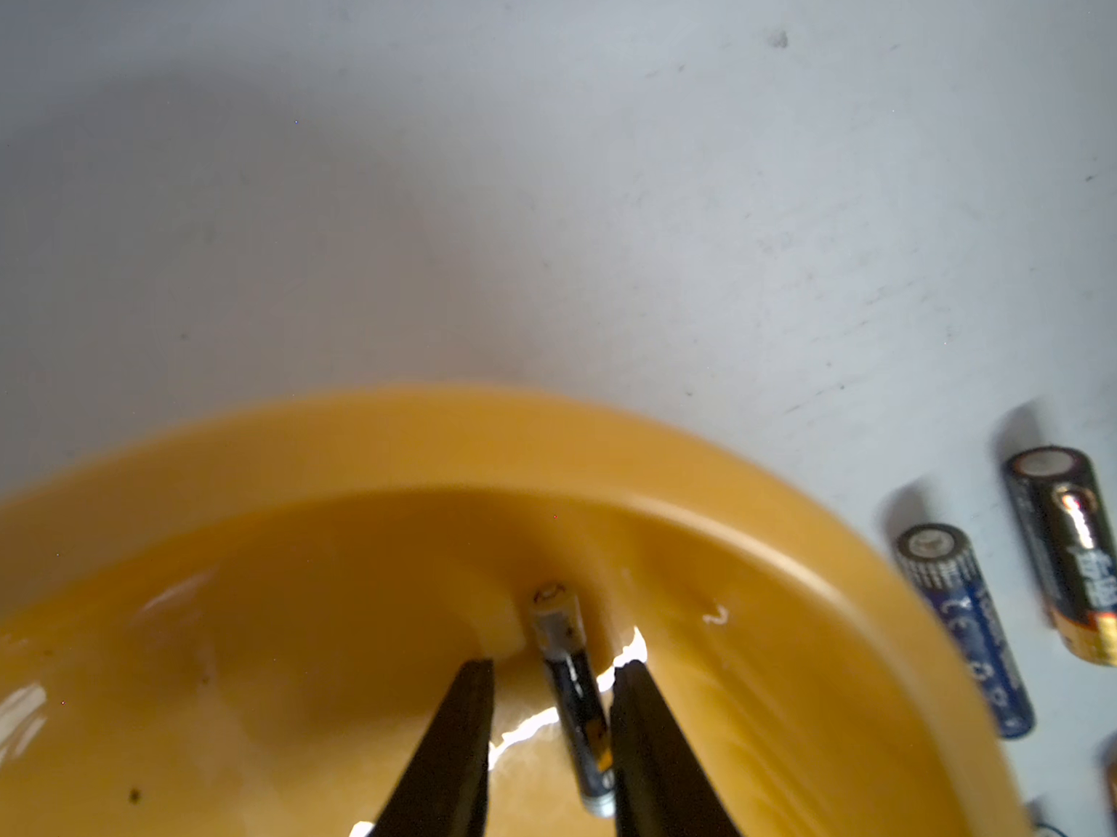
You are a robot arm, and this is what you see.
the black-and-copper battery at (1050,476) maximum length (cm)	5.0
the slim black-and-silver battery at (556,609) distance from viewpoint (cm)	9.3
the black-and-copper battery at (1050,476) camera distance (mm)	105
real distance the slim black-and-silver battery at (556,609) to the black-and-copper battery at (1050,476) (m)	0.109
